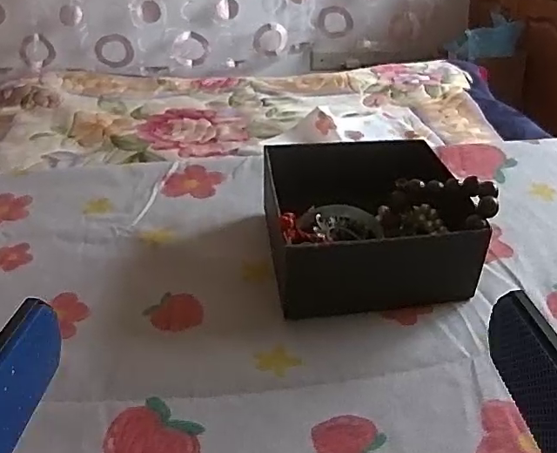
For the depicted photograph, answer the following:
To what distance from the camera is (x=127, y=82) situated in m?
1.429

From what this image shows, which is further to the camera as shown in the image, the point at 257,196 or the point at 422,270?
the point at 257,196

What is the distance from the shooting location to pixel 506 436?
0.810 ft

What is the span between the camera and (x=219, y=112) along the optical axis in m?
1.294

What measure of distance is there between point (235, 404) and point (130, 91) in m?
1.246

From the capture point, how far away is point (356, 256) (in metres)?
0.303

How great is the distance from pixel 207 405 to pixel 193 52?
80.46 inches

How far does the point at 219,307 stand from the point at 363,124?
0.980m

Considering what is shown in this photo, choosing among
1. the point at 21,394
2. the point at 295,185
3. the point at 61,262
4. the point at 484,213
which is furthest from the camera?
the point at 295,185

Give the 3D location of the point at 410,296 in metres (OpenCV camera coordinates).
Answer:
(0.082, 0.045, 0.327)

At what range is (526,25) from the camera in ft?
6.033

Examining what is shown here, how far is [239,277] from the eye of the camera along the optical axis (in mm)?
361

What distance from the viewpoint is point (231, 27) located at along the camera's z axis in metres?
2.090

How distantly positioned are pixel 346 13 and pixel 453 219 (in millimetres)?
1990

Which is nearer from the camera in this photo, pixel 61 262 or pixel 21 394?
pixel 21 394

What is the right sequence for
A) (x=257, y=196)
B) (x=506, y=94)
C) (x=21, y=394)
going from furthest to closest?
(x=506, y=94)
(x=257, y=196)
(x=21, y=394)

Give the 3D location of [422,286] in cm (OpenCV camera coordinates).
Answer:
(8.9, 3.8, 32.4)

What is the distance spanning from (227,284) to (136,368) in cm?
9.0

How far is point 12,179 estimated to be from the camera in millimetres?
468

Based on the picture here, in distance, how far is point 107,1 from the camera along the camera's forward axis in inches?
75.94

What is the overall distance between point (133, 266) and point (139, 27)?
6.227 ft

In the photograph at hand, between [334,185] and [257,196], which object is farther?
[257,196]

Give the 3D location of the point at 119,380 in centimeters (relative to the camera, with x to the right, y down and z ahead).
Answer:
(-8.8, 8.8, 28.4)
